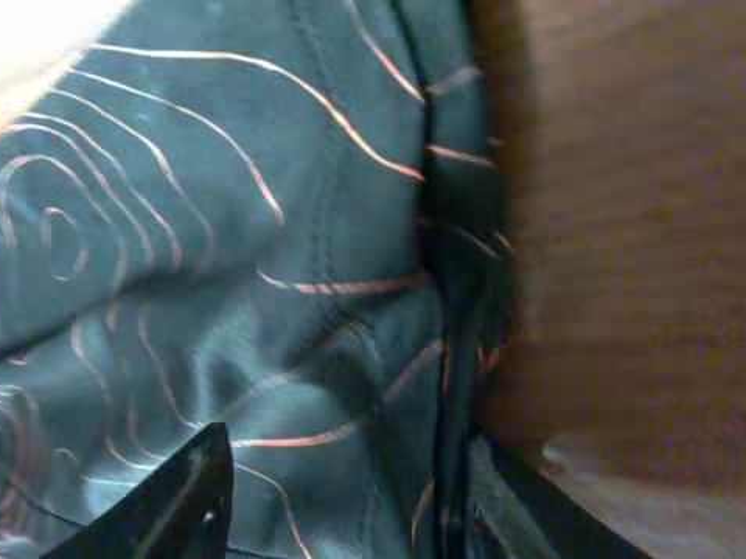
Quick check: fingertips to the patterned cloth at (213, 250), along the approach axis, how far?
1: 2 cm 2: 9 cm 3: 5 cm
3
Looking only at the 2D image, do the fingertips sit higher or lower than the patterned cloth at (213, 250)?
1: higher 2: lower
2
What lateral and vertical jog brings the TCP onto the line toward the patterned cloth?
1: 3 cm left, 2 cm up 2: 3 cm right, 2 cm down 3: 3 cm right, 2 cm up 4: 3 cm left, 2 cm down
1
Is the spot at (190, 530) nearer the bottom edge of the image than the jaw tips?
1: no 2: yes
2
